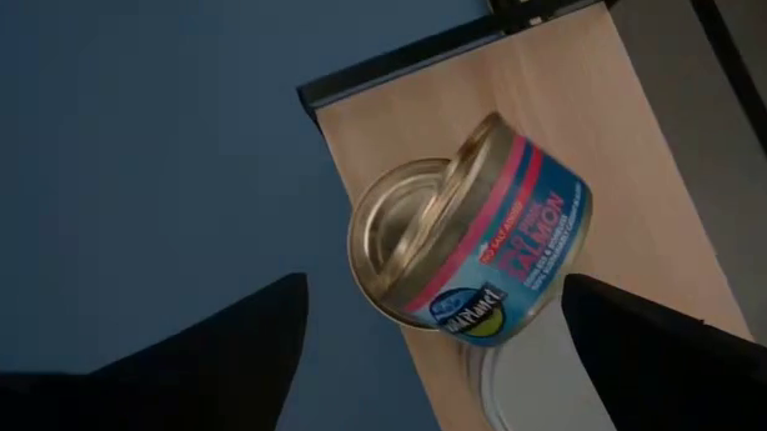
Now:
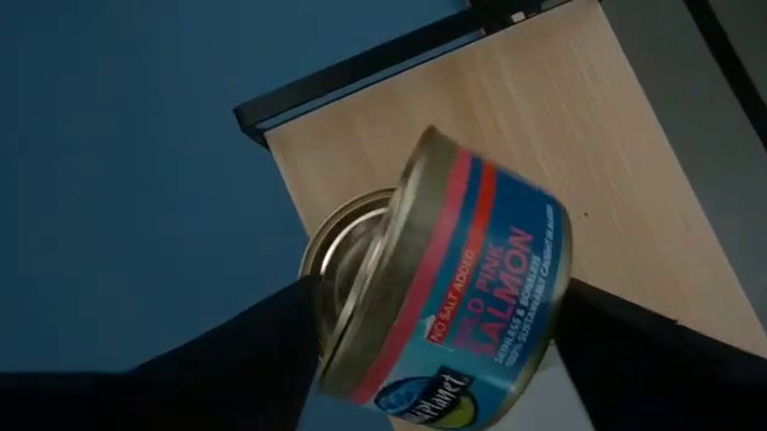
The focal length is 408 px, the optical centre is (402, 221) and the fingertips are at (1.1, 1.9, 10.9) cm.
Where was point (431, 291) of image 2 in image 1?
[488, 226]
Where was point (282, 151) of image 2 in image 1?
[330, 126]
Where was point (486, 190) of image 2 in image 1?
[534, 163]
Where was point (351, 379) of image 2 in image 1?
[416, 286]
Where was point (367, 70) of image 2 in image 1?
[408, 60]
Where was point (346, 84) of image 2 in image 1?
[388, 72]
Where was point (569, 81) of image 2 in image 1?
[578, 79]
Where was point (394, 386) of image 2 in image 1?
[448, 294]
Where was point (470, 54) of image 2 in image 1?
[494, 51]
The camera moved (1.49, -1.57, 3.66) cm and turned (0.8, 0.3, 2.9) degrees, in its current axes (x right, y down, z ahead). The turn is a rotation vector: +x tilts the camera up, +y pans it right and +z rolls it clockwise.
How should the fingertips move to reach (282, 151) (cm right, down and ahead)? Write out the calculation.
Match in image 1: (330, 126)
Lens distortion: small
With the camera's turn undone = (330, 126) rotated by (-0.8, -0.3, -2.9) degrees = (323, 136)
Disparity in x = 323 - 282 = 41 px
Pixels from centre = 323 - 402 = -79 px
Depth = (focal length × move right - pixels from centre × move ahead) / disparity = (408 × 1.49 - (-79) × 3.66) / 41 = (607.92 - (-289.14)) / 41 = 897.06 / 41 = 21.9 cm
Right of the camera = (x - centre x) × depth / focal length = (282 - 402) × 21.9 / 408 = -6.4 cm
Down from the camera = (y - centre y) × depth / focal length = (151 - 221) × 21.9 / 408 = -3.8 cm
Offset = (right, down, depth) - fingertips = (-6.4, -3.8, 21.9) - (1.1, 1.9, 10.9) = (-7.5, -5.7, 11.0) cm
Between the fingers? no
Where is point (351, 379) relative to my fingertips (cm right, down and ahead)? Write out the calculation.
Match in image 1: (416, 286)
Lens distortion: small
With the camera's turn undone = (416, 286) rotated by (-0.8, -0.3, -2.9) degrees = (417, 291)
Disparity in y = 291 - 379 = -88 px
Pixels from centre = 291 - 221 = 70 px
Depth = (focal length × move down - pixels from centre × move ahead) / disparity = (408 × (-1.57) - 70 × 3.66) / (-88) = (-640.56 - 256.2) / (-88) = -896.76 / (-88) = 10.2 cm
Right of the camera = (x - centre x) × depth / focal length = (351 - 402) × 10.2 / 408 = -1.3 cm
Down from the camera = (y - centre y) × depth / focal length = (379 - 221) × 10.2 / 408 = 3.9 cm
Offset = (right, down, depth) - fingertips = (-1.3, 3.9, 10.2) - (1.1, 1.9, 10.9) = (-2.4, 2.0, -0.7) cm
Between the fingers? maybe
